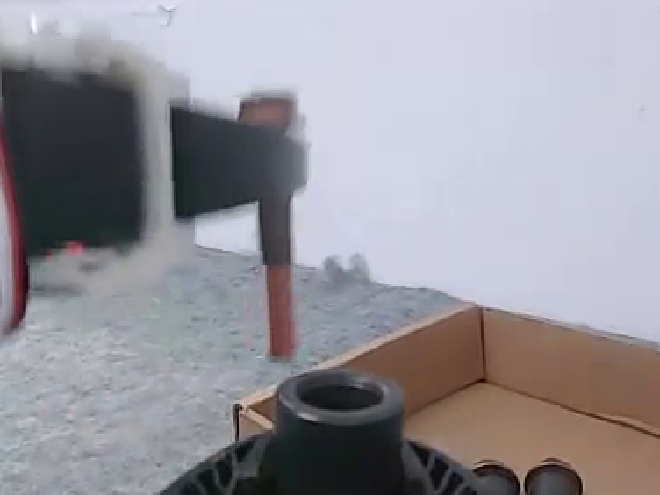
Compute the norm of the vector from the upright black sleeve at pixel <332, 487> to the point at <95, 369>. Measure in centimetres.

32.0 centimeters

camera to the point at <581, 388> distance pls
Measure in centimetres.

33.8 centimeters

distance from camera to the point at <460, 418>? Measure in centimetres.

33.9 centimeters

